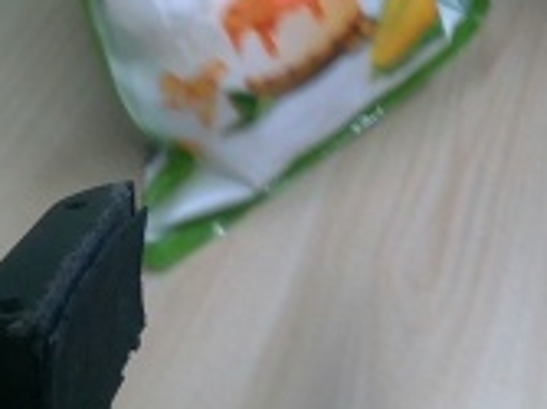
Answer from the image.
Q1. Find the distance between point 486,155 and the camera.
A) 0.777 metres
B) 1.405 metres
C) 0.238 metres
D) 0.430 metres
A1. C

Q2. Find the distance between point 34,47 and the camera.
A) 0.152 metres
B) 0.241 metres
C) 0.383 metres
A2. B

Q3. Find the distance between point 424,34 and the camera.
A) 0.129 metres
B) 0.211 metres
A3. B

